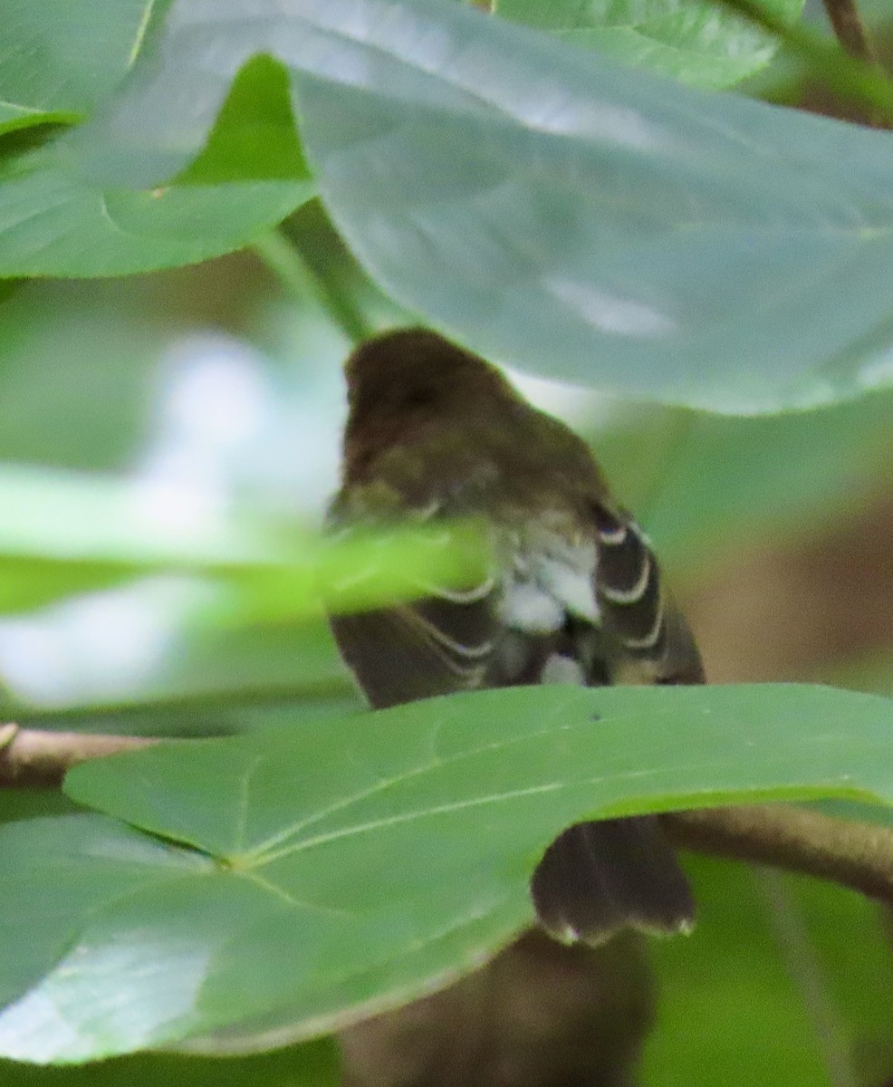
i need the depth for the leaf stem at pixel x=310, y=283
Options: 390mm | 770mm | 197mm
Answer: 390mm
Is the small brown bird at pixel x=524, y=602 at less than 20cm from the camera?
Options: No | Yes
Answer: No
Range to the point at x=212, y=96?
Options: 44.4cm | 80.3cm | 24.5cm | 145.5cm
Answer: 24.5cm
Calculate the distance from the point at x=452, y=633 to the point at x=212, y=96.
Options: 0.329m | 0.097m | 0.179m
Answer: 0.179m
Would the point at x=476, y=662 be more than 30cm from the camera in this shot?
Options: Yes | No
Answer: Yes
